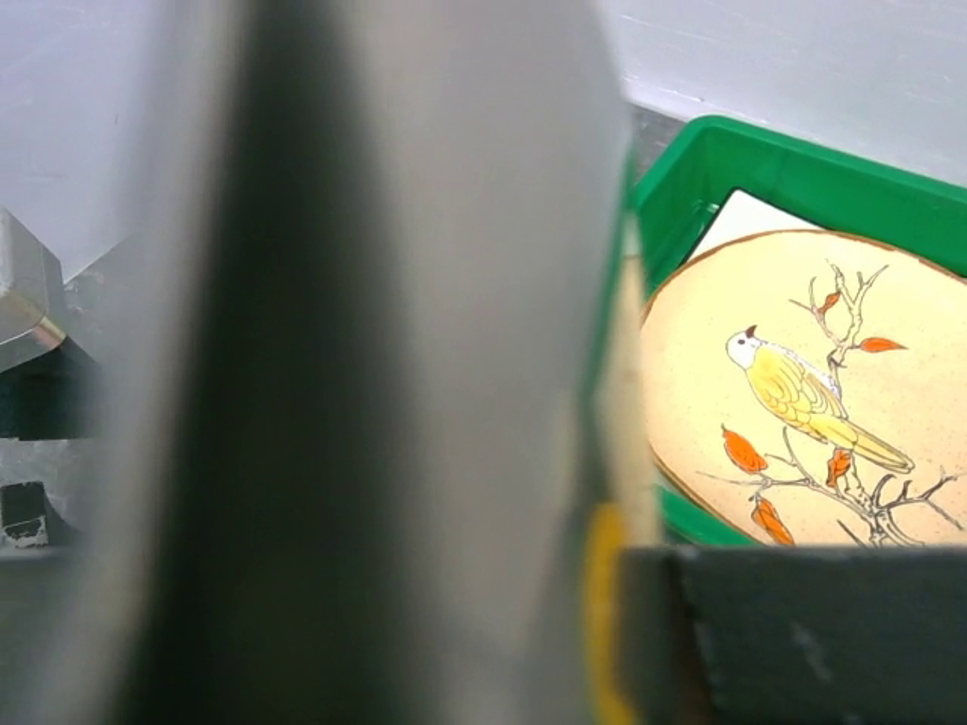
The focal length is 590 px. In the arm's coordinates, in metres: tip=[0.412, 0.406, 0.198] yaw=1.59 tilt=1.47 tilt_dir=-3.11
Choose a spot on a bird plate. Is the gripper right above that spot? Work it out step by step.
Bird plate: pixel (804, 351)
Spot straight below the gripper: (522, 598)
Error right in the picture ≈ 0.161 m
Error up in the picture ≈ 0.118 m
Picture right, in the arm's axes = (cos(yaw), sin(yaw)) = (cos(1.59), sin(1.59)) = (-0.019, 1.000)
Picture up, in the arm's axes = (-sin(yaw), cos(yaw)) = (-1.000, -0.019)
Move = error right * picture right + error up * picture up = 0.161 * (-0.019, 1.000) + 0.118 * (-1.000, -0.019) = (-0.121, 0.159) m
New position = tip + move = (0.412, 0.406) + (-0.121, 0.159) = (0.291, 0.565) m
Distance to move = sqrt((-0.121)^2 + 0.159^2) = 0.200 m
Lined up (within 0.02 m)? 0.200 >= 0.02, so no
